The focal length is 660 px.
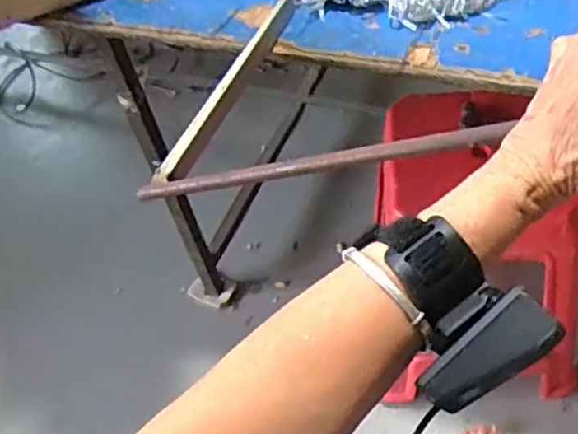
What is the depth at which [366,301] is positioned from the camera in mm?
299

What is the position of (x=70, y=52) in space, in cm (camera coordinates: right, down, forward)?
(-64.7, -49.5, 215.0)

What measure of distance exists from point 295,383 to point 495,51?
545 millimetres

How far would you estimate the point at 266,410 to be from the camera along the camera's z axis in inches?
11.04

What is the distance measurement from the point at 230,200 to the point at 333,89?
1.453 feet

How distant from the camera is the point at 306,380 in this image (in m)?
0.285

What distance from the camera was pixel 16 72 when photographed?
2.047m

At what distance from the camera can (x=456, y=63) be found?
2.325 feet

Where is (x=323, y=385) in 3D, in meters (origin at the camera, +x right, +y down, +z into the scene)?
(0.016, 0.074, 0.288)

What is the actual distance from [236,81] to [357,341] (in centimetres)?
46.7

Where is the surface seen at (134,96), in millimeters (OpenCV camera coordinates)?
(-220, -175, 1028)

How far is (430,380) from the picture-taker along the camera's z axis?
29.9cm

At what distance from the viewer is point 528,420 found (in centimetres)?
115.7

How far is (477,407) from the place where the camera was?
116.8cm

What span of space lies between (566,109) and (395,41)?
1.513ft

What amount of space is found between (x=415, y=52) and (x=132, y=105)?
48.2cm

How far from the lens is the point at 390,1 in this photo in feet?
2.505
